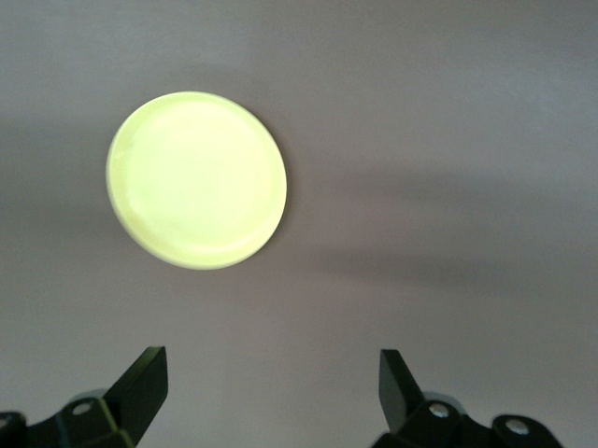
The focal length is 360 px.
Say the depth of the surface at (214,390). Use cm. 46.6 centimeters
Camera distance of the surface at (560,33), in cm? 34.2 centimeters
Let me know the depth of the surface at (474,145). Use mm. 373 millimeters
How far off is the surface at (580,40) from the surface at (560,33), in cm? 2.2 centimeters
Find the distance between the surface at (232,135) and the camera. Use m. 0.371 meters
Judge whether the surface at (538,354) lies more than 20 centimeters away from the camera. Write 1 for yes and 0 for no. 1
